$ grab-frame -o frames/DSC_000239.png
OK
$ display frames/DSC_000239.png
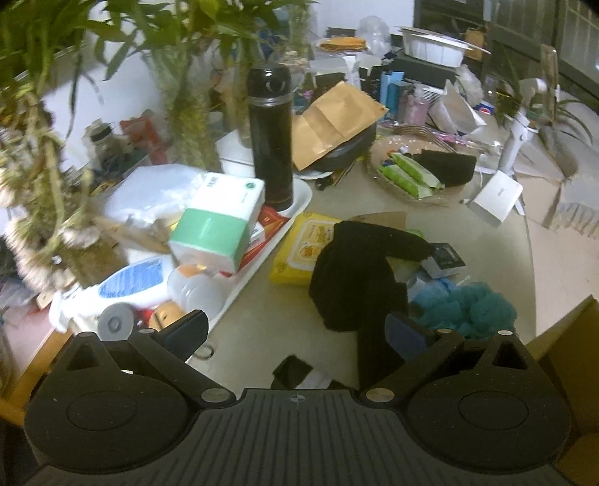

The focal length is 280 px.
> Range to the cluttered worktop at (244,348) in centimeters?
31.6 centimeters
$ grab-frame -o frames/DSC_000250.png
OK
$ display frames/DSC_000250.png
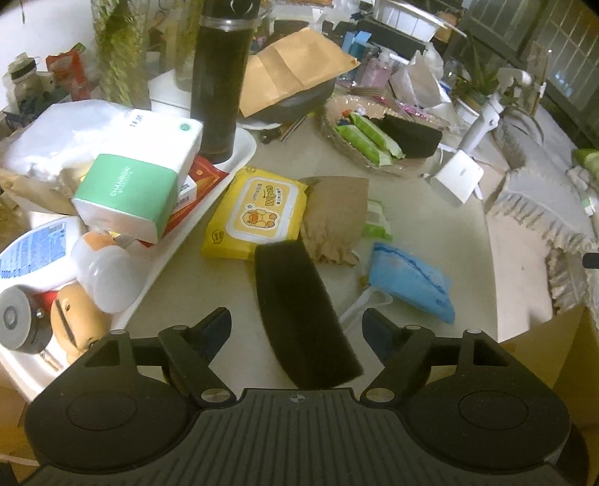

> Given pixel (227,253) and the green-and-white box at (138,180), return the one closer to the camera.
The green-and-white box at (138,180)
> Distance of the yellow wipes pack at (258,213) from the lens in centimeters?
28.5 centimeters
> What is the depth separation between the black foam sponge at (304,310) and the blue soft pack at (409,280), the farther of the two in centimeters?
9.9 centimeters
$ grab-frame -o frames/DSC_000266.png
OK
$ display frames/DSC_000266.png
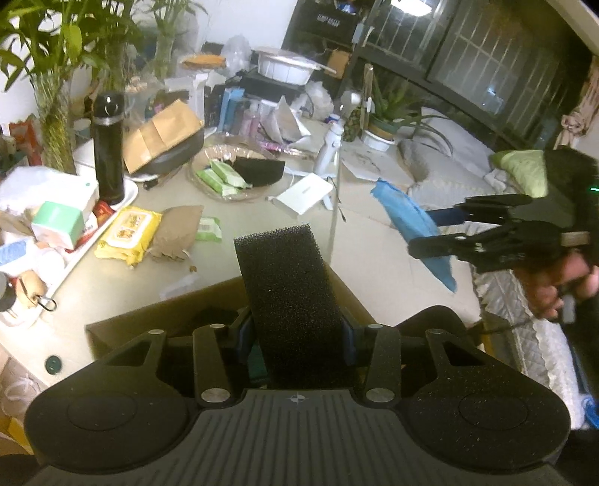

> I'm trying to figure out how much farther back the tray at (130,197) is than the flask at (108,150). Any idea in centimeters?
10.7 centimeters
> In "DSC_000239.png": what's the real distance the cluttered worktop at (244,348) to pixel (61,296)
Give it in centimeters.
30.4 centimeters
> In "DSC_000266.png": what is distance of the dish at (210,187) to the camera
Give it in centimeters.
64.1 centimeters
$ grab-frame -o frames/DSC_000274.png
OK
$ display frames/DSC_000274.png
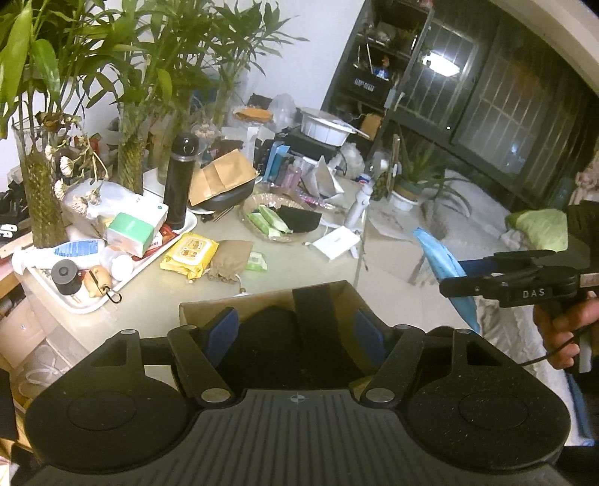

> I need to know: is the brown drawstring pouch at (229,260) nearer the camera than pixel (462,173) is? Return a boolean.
True
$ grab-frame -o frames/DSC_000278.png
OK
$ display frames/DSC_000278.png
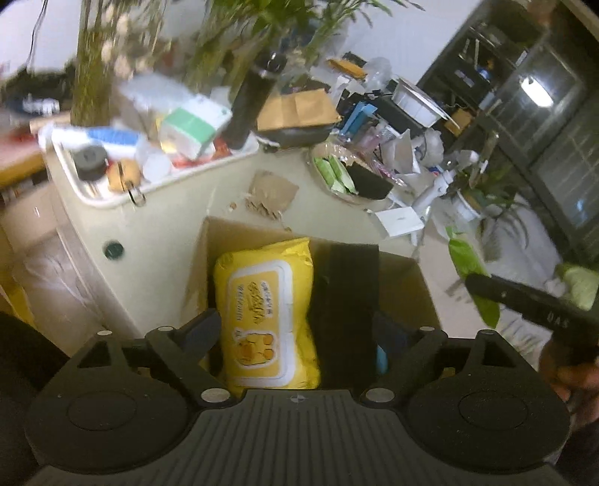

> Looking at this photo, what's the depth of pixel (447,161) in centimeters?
124.2 centimeters
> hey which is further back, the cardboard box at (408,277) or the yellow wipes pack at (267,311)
The cardboard box
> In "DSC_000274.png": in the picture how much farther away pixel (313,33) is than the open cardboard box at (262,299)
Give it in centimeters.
90.1 centimeters
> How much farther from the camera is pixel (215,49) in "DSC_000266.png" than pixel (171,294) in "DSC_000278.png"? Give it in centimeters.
84.9 centimeters
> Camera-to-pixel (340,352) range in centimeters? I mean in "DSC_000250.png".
19.9 centimeters
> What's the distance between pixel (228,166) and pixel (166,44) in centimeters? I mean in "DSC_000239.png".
31.5 centimeters
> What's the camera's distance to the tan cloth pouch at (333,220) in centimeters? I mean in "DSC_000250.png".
32.3 centimeters
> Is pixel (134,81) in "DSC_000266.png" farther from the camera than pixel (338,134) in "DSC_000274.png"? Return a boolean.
False
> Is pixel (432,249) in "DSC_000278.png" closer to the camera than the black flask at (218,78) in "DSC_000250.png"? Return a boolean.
False
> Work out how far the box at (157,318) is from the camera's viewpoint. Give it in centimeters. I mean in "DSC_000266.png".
22.6 centimeters
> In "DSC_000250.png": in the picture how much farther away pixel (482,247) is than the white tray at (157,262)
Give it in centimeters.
17.5 centimeters
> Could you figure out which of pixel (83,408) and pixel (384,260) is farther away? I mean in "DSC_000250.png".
Pixel (384,260)
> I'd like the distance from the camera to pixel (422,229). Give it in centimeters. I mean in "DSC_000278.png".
79.3 centimeters
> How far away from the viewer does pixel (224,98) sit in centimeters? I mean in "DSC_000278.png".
71.2 centimeters
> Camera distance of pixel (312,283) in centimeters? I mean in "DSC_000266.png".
12.4 centimeters
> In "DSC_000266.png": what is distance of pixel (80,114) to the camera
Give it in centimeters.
71.9 centimeters
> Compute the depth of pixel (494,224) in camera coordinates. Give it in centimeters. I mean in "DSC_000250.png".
125.0 centimeters
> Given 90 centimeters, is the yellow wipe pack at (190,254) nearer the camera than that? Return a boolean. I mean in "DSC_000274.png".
True
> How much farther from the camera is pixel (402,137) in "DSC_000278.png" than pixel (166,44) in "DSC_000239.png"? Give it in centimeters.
55.3 centimeters
